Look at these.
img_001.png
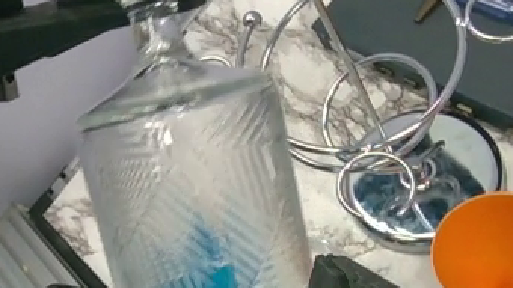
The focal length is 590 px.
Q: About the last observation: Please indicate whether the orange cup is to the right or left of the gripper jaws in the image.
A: Right.
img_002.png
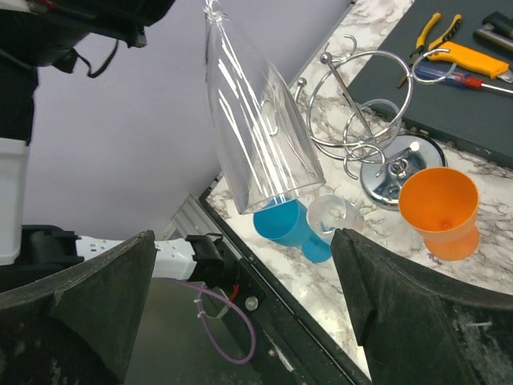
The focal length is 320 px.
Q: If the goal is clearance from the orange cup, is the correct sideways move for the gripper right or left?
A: Left.
